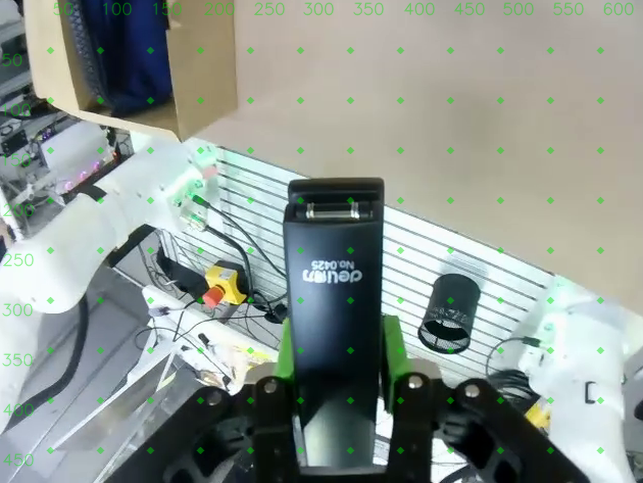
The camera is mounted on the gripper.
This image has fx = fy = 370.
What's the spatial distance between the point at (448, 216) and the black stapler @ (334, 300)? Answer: 25.5 cm
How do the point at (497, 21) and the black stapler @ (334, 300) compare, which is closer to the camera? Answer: the black stapler @ (334, 300)
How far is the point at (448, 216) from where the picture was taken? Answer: 33.5 cm
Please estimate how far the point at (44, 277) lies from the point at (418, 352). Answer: 67.9 cm
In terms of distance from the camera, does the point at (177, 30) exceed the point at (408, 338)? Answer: no
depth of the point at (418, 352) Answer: 71.3 cm
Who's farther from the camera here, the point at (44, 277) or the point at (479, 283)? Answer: the point at (479, 283)
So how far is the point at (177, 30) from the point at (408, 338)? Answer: 65.1 cm
